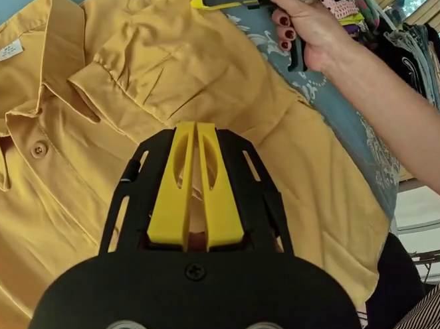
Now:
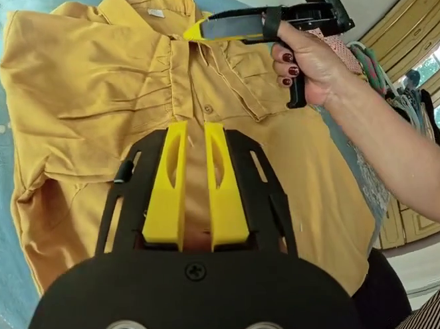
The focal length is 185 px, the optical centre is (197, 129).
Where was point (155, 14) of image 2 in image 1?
[11, 52]
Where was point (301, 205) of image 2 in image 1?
hidden
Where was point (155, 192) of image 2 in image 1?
moved
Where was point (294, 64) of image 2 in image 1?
moved
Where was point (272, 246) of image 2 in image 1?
on the gripper
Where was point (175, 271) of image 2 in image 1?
on the gripper
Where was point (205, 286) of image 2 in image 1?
on the gripper
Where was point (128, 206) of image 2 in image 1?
on the gripper
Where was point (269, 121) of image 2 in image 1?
hidden
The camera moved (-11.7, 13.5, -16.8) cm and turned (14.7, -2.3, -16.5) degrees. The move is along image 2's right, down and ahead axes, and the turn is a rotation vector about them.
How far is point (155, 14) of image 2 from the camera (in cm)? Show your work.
Match in image 1: (11, 52)
Lens distortion: too large to triangulate
Estimated depth ≈ 36.0 cm
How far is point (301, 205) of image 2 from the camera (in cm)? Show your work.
Match in image 1: hidden, so can't triangulate
Estimated depth ≈ 28.3 cm
